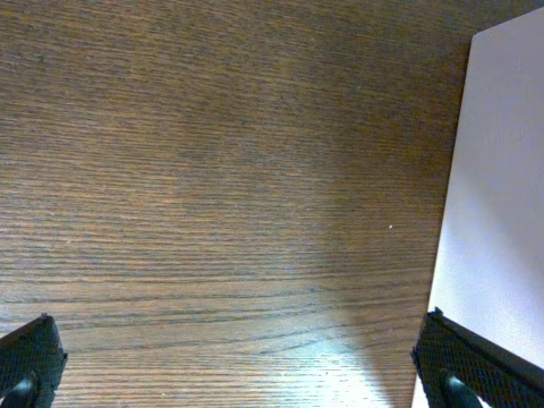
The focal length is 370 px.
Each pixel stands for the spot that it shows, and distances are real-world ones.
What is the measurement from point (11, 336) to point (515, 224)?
0.158m

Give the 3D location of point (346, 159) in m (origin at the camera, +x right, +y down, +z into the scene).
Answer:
(0.031, -0.019, 0.160)

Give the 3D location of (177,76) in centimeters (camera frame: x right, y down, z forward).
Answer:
(-3.6, -4.9, 13.8)

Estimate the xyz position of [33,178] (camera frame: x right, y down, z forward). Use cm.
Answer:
(-8.8, -0.9, 12.9)

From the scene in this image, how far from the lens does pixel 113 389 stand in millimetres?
146

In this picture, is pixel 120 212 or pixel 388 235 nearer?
pixel 120 212

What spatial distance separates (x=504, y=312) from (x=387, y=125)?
0.085 metres

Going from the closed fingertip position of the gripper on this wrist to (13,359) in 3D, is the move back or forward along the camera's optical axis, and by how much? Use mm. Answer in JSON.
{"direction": "back", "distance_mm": 23}

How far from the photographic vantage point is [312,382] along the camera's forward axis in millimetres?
169

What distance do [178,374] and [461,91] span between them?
176 millimetres

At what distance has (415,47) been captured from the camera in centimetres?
16.2

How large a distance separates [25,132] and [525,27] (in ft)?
0.606

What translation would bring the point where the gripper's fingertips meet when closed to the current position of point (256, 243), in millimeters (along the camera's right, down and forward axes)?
(2, -18, 60)

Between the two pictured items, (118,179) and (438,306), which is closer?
(118,179)

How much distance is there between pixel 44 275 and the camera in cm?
13.4

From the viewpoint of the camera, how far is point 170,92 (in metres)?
0.138

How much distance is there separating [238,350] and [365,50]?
0.454 feet

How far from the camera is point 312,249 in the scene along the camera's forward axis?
161 mm

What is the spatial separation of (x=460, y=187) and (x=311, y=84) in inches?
3.11

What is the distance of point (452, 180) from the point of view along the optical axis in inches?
6.72

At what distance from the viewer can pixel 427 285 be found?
0.179m

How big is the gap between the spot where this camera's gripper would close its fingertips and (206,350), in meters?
0.069

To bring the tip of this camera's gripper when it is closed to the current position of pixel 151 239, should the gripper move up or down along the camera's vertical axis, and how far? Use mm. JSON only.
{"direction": "up", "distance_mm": 20}

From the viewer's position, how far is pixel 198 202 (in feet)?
0.480
